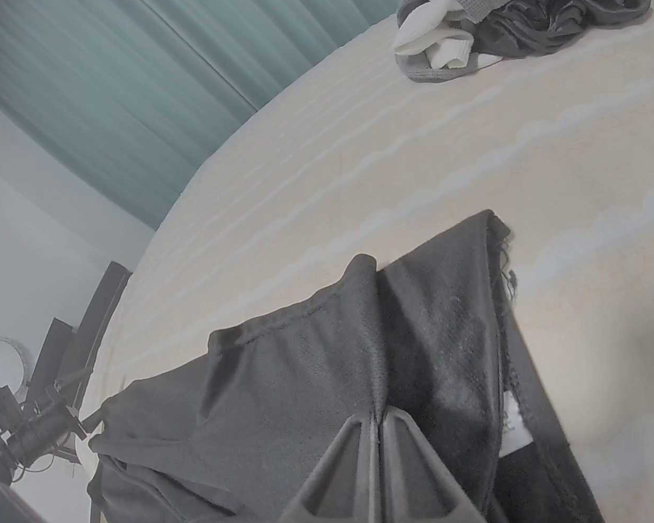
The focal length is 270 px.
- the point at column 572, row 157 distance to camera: 10.0 cm.
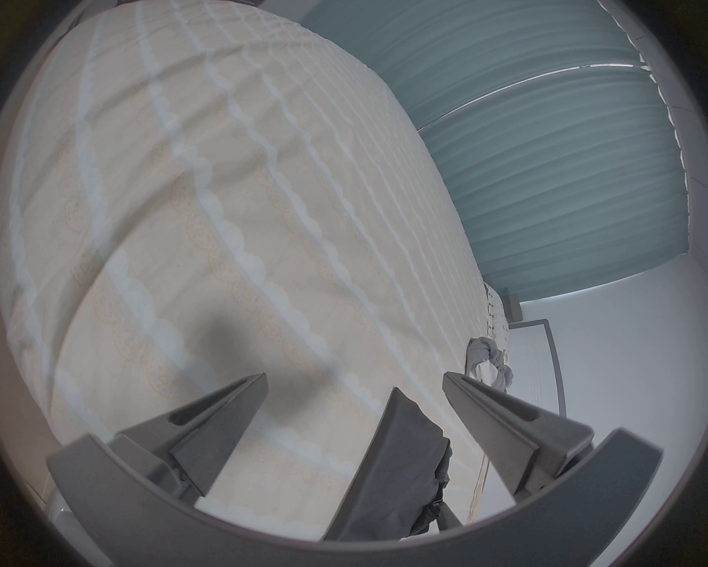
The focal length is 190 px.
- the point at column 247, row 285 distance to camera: 12.9 cm.
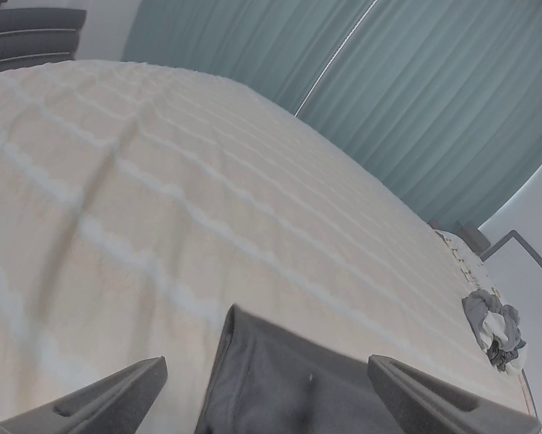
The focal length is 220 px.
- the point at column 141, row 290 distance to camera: 11.3 cm.
